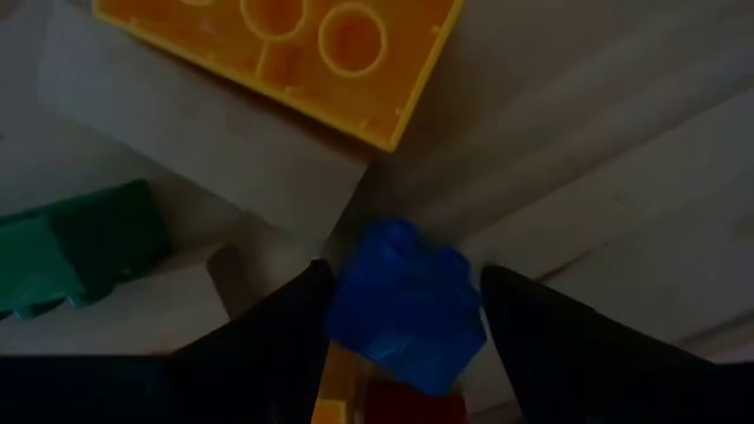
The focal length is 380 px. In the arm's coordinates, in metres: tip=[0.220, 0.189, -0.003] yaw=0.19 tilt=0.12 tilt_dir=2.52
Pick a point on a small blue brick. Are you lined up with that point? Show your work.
Small blue brick: at (407, 299)
Where the gripper would land: (414, 281)
Error right in the picture: about -0.002 m
Error up in the picture: about 0.006 m (as if seen from straight overhead; perspective puts the point's pixel below the landing spot)
Picture right, in the arm's axes = (cos(yaw), sin(yaw)) = (cos(0.19), sin(0.19)) = (0.982, 0.189)
Picture up, in the arm's axes = (-sin(yaw), cos(yaw)) = (-0.189, 0.982)
Move = error right * picture right + error up * picture up = -0.002 * (0.982, 0.189) + 0.006 * (-0.189, 0.982) = (-0.003, 0.006) m
Target = tip + move = (0.220, 0.189) + (-0.003, 0.006) = (0.217, 0.195) m
Distance to move = sqrt((-0.003)^2 + 0.006^2) = 0.007 m
Lined up (within 0.02 m)? 0.007 < 0.02, so yes
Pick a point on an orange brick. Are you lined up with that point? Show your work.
Orange brick: at (284, 48)
Where the gripper would land: (414, 281)
Error right in the picture: about -0.025 m
Error up in the picture: about 0.059 m
Picture right, in the arm's axes = (cos(yaw), sin(yaw)) = (cos(0.19), sin(0.19)) = (0.982, 0.189)
Picture up, in the arm's axes = (-sin(yaw), cos(yaw)) = (-0.189, 0.982)
Move = error right * picture right + error up * picture up = -0.025 * (0.982, 0.189) + 0.059 * (-0.189, 0.982) = (-0.036, 0.053) m
Target = tip + move = (0.220, 0.189) + (-0.036, 0.053) = (0.184, 0.242) m
Distance to move = sqrt((-0.036)^2 + 0.053^2) = 0.064 m
Lined up (within 0.02 m)? 0.064 >= 0.02, so no
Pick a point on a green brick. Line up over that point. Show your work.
Green brick: at (71, 249)
Where the gripper would land: (414, 281)
Error right in the picture: about -0.076 m
Error up in the picture: about 0.018 m
Picture right, in the arm's axes = (cos(yaw), sin(yaw)) = (cos(0.19), sin(0.19)) = (0.982, 0.189)
Picture up, in the arm's axes = (-sin(yaw), cos(yaw)) = (-0.189, 0.982)
Move = error right * picture right + error up * picture up = -0.076 * (0.982, 0.189) + 0.018 * (-0.189, 0.982) = (-0.078, 0.003) m
Target = tip + move = (0.220, 0.189) + (-0.078, 0.003) = (0.142, 0.192) m
Distance to move = sqrt((-0.078)^2 + 0.003^2) = 0.078 m
Lined up to begin with (within 0.02 m)? 0.078 >= 0.02, so no
